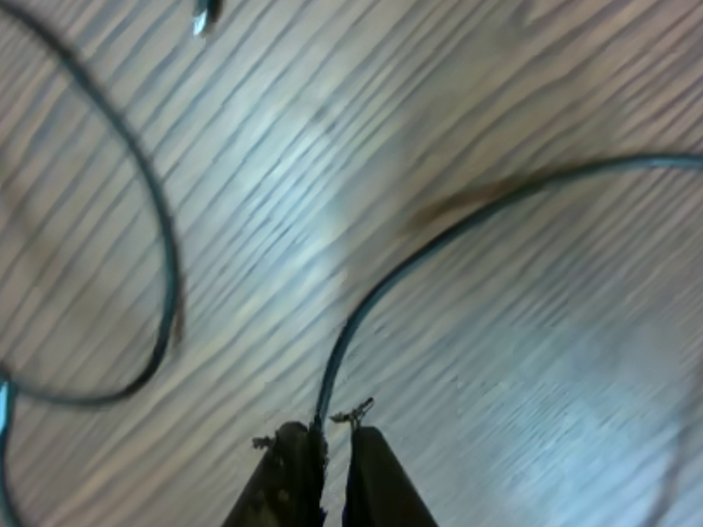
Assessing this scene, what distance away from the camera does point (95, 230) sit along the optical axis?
233 millimetres

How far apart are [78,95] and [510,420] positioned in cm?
22.4

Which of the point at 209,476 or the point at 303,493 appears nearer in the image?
the point at 303,493

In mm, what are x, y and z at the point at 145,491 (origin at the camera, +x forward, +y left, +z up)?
(257, 94, -105)

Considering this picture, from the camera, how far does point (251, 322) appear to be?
0.24 metres

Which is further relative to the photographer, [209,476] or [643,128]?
[209,476]

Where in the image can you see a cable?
[574, 173]

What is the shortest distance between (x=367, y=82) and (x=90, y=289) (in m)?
0.14

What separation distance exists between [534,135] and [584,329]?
3.22 inches

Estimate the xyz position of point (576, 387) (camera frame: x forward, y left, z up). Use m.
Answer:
(0.238, -0.094, -0.052)

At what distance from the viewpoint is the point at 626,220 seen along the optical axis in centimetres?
22.3

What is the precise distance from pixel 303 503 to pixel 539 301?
185 millimetres

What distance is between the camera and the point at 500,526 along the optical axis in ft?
0.83

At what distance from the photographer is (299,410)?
246 millimetres

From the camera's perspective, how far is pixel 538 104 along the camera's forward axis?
21.5 centimetres

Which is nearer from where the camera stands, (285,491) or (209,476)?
(285,491)

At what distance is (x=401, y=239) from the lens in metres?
0.23

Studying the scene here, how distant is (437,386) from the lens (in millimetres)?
240
